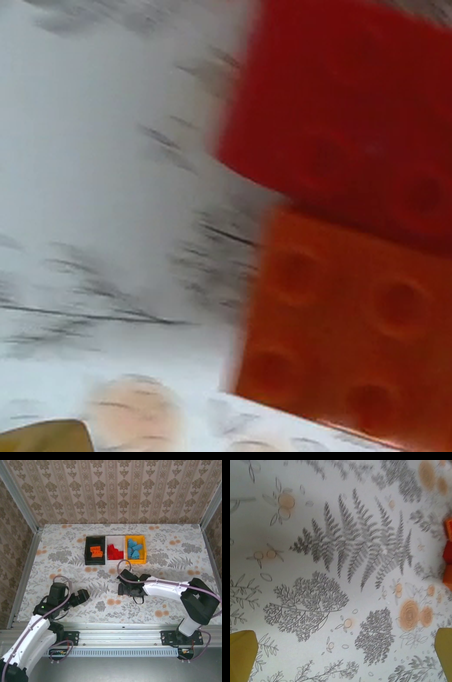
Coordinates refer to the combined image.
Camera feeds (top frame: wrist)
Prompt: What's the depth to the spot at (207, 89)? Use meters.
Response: I'd estimate 0.126 meters.

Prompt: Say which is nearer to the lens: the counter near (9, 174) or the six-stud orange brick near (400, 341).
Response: The six-stud orange brick.

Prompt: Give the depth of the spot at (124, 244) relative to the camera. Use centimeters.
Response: Depth: 13.7 centimeters.

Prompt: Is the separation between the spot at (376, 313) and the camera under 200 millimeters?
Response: yep

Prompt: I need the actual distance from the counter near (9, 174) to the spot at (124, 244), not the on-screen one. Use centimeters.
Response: Best guess: 2.7 centimeters.

